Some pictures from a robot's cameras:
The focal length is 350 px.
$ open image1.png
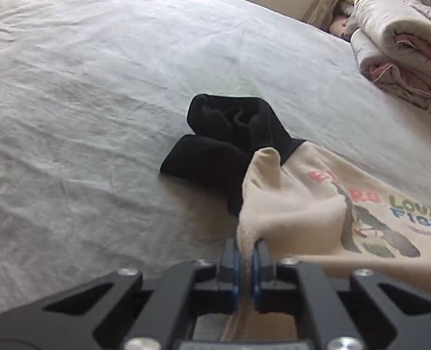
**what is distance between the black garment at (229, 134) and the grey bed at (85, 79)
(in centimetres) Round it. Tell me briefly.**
Around 22 cm.

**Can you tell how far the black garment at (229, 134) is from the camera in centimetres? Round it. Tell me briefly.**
About 37 cm.

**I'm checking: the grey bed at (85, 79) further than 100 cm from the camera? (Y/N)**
N

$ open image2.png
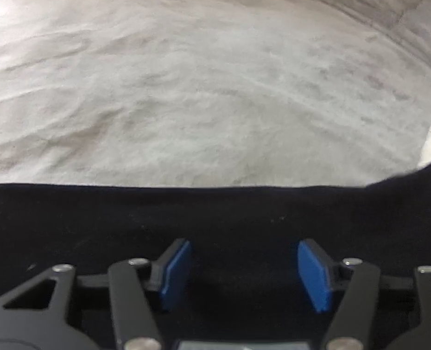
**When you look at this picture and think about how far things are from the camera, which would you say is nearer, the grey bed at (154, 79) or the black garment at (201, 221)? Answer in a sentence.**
The nearer one is the black garment.

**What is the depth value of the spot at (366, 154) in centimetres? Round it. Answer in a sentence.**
Its depth is about 25 cm.

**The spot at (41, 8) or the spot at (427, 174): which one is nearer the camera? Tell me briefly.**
The spot at (427, 174).

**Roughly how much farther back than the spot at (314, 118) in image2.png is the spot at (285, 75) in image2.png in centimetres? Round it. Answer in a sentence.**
The gap is 4 cm.

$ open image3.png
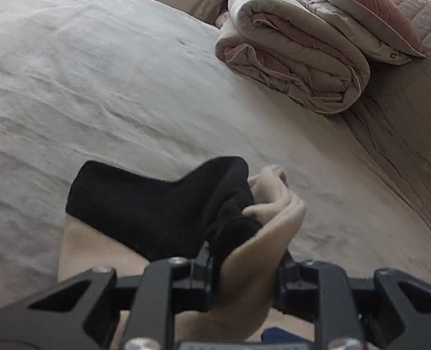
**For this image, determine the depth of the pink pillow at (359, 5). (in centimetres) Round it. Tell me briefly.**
Looks like 91 cm.

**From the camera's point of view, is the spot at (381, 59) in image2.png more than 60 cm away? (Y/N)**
N

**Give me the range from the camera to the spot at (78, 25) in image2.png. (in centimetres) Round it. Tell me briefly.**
36 cm, roughly.

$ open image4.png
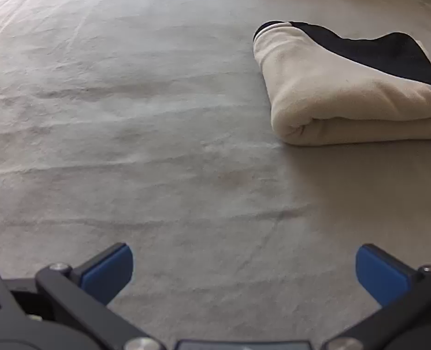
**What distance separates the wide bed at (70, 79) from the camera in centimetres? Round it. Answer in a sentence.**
It's roughly 39 cm from the lens.

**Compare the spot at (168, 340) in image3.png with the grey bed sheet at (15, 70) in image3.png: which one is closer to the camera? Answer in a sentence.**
The spot at (168, 340) in image3.png is nearer the lens.

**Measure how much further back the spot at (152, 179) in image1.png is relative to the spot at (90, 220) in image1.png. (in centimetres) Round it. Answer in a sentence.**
I'd say 7 cm.

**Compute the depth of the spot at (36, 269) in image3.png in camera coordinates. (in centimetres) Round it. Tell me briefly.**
Depth: 24 cm.

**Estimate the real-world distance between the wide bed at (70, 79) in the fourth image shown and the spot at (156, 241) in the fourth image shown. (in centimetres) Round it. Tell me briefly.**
About 25 cm apart.

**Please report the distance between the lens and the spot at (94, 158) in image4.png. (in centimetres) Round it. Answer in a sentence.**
I'd say 31 cm.

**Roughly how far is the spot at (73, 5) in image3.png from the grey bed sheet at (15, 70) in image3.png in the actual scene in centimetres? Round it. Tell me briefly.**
Close to 46 cm.

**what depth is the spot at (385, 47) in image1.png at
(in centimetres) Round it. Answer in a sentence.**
The depth is 93 cm.

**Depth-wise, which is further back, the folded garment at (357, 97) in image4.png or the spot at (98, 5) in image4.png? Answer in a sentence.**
The spot at (98, 5) in image4.png is further away.

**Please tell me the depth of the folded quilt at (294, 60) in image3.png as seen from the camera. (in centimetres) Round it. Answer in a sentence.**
The camera is 103 cm from the folded quilt at (294, 60) in image3.png.

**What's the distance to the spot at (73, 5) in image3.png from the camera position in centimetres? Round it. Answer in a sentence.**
That's 78 cm.

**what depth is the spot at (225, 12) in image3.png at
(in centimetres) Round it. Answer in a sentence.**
It's about 215 cm away.

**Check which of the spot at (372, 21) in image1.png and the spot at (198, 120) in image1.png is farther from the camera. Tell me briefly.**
Probably the spot at (372, 21) in image1.png.

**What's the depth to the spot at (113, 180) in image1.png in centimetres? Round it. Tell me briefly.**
32 cm from the camera.

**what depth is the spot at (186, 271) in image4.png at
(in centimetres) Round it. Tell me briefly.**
Somewhere near 24 cm.

